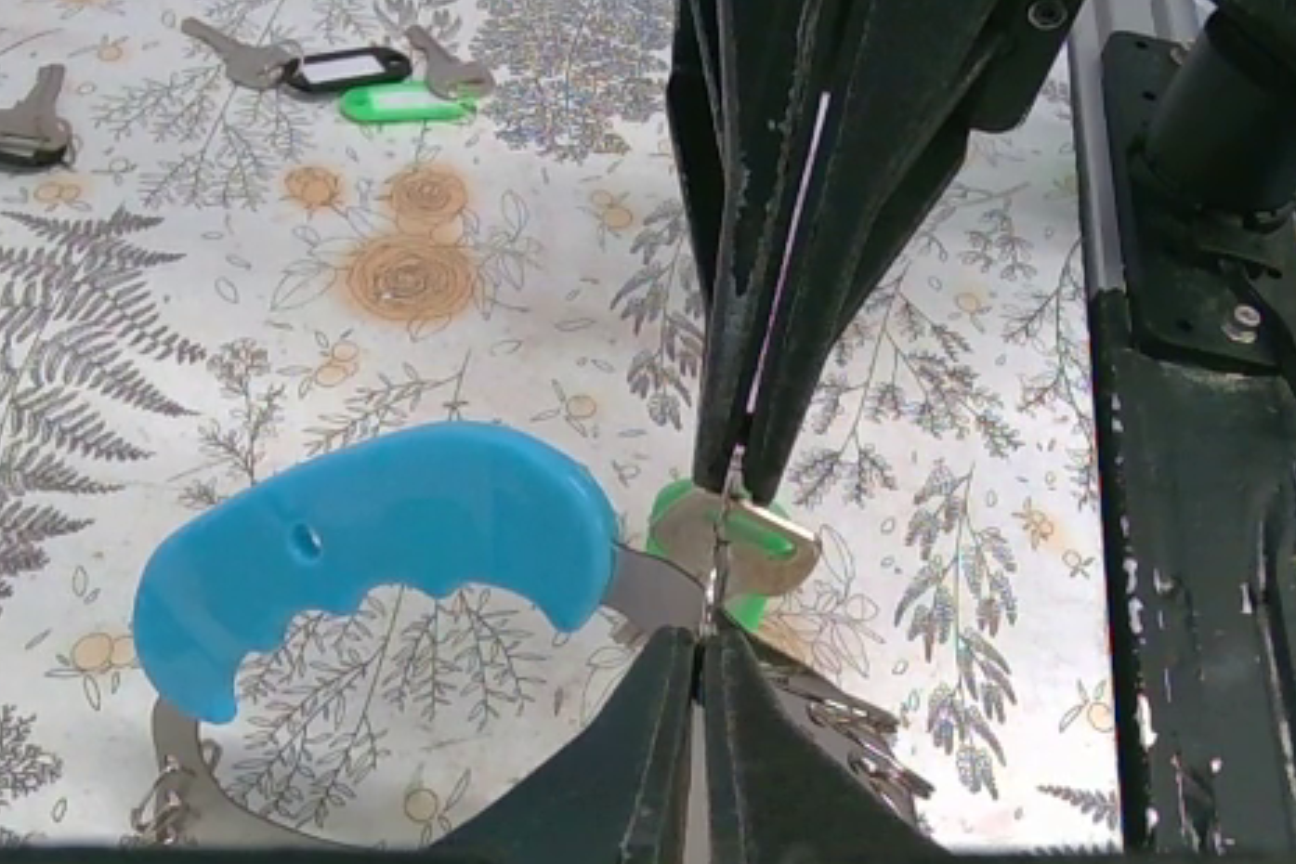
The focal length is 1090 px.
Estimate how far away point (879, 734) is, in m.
0.28
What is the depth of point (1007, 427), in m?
0.36
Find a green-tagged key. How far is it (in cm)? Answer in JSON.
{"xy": [408, 101], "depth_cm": 40.3}
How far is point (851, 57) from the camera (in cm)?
12.6
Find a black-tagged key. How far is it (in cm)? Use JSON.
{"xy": [327, 73], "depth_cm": 40.0}
